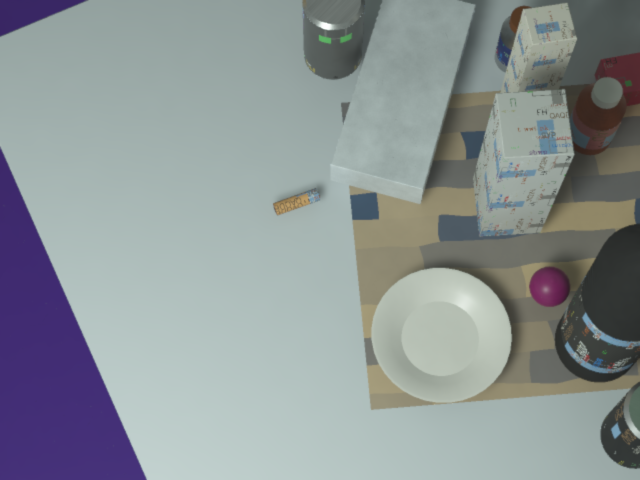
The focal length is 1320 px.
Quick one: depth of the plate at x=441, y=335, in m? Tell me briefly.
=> I'd say 1.39 m.
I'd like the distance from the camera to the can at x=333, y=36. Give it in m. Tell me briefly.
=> It's about 1.40 m away.
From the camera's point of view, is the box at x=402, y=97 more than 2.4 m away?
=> No.
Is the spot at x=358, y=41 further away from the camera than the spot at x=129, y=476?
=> No.
